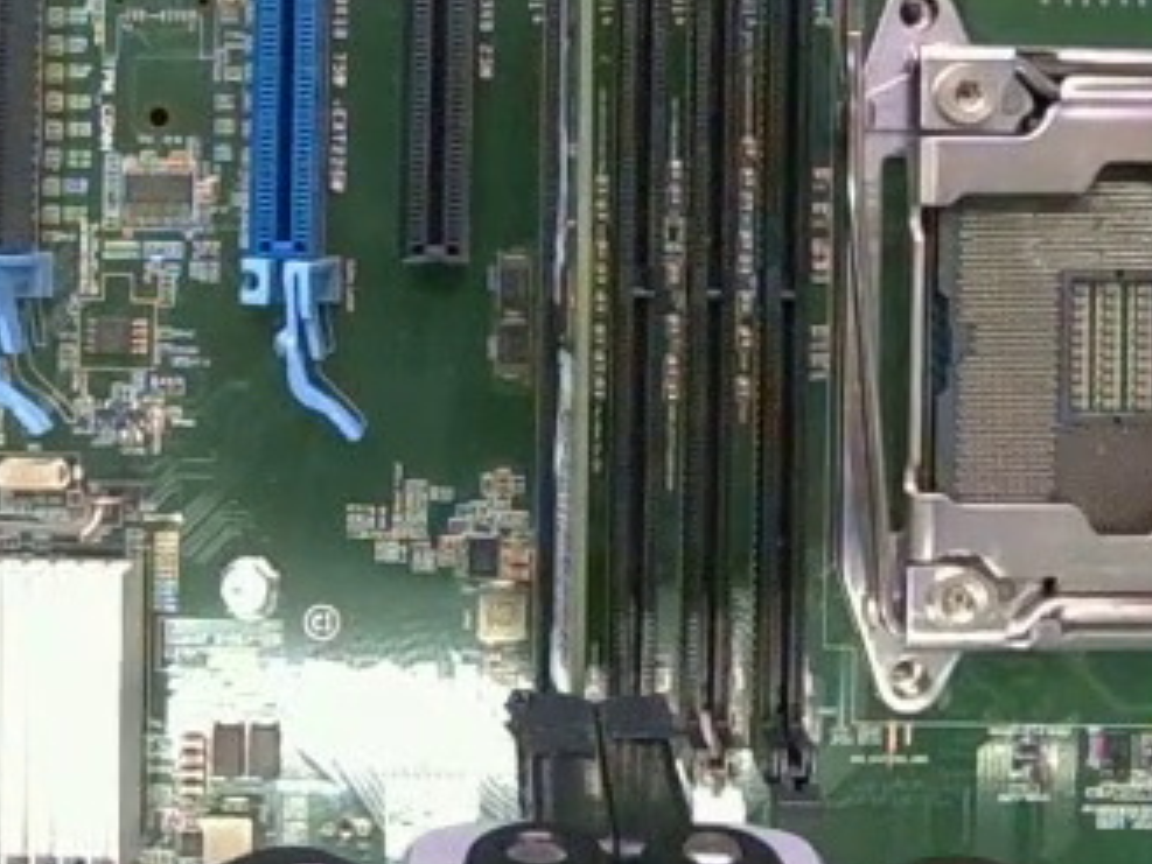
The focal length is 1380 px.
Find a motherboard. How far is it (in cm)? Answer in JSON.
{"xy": [400, 54], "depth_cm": 19.5}
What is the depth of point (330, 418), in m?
0.194
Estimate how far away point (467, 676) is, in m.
0.194
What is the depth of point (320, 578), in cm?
19.4
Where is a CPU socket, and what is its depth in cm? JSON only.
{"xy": [1125, 404], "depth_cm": 19.2}
